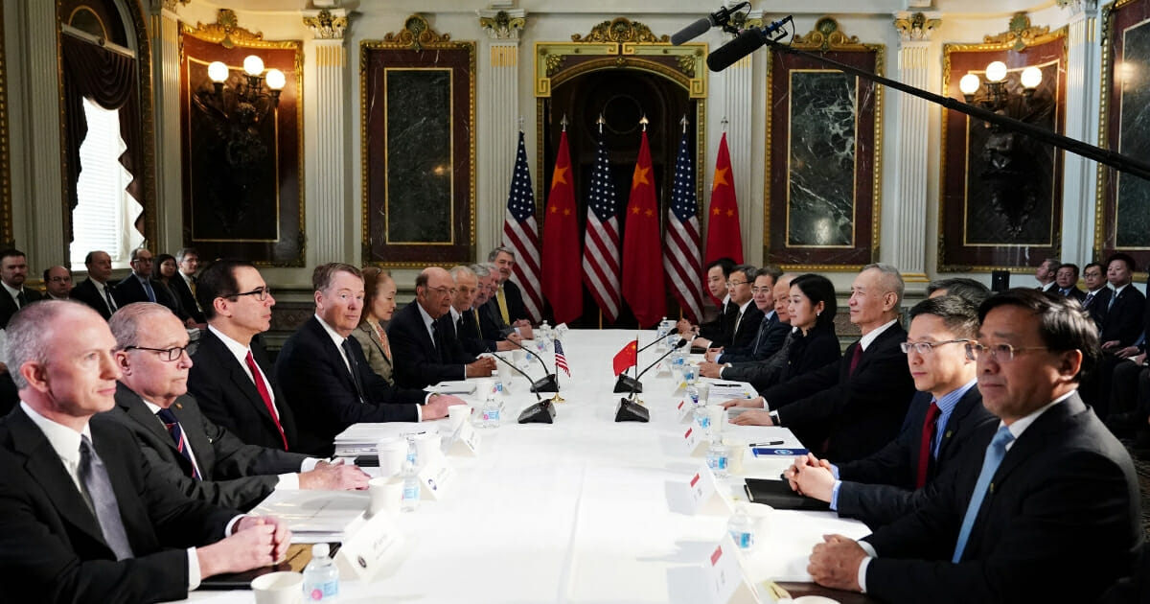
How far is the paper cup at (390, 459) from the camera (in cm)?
254.7
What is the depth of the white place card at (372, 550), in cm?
188.8
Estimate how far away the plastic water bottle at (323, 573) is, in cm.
169.1
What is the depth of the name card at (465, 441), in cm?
295.7
